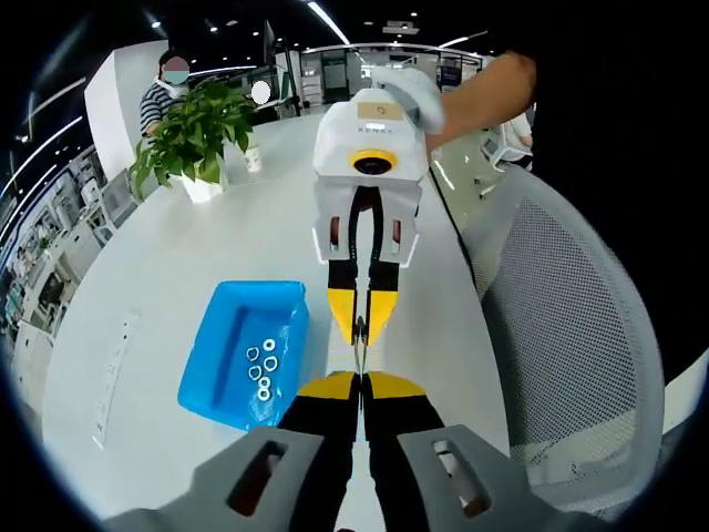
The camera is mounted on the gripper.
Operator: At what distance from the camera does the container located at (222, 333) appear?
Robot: The camera is 0.250 m from the container located at (222, 333).
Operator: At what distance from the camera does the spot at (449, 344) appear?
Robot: The camera is 0.245 m from the spot at (449, 344).
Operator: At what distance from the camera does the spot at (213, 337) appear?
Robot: The camera is 0.233 m from the spot at (213, 337).
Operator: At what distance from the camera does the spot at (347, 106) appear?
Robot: The camera is 0.112 m from the spot at (347, 106).
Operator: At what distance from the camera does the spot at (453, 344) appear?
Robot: The camera is 0.245 m from the spot at (453, 344).
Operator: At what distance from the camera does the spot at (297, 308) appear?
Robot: The camera is 0.235 m from the spot at (297, 308).
